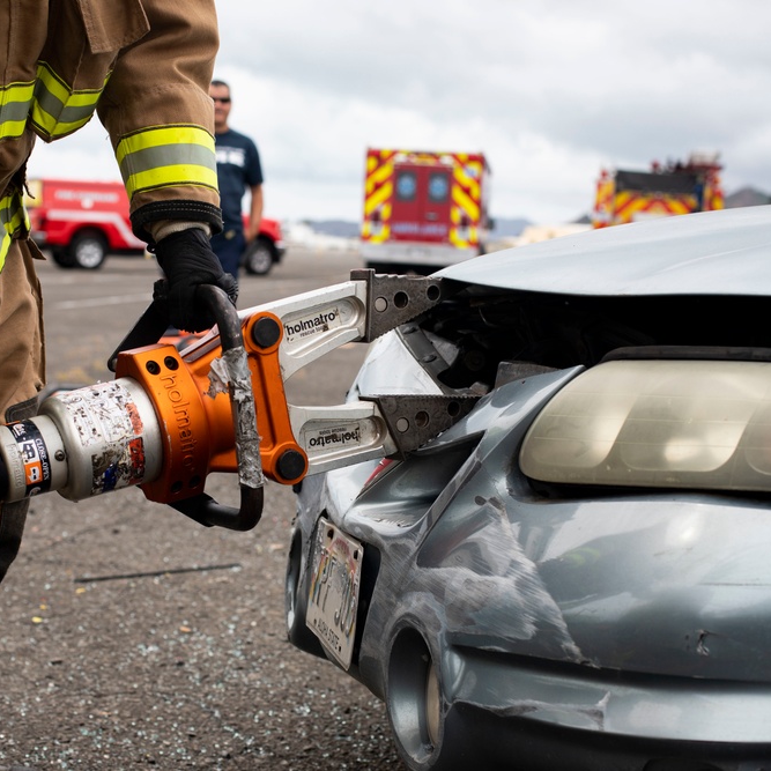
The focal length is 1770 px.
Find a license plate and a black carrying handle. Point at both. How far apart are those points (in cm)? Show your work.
License plate: pixel (334, 591), depth ≈ 250.5 cm
Black carrying handle: pixel (236, 398), depth ≈ 220.1 cm
Gap across the image ≈ 30.4 cm
Depth gap = 250.5 - 220.1 = 30.4 cm
Distance = sqrt(gap across the image^2 + depth gap^2) = sqrt(30.4^2 + 30.4^2) = 43.0 cm
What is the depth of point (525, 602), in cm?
203.7
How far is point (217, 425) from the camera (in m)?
2.283
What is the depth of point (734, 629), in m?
1.926
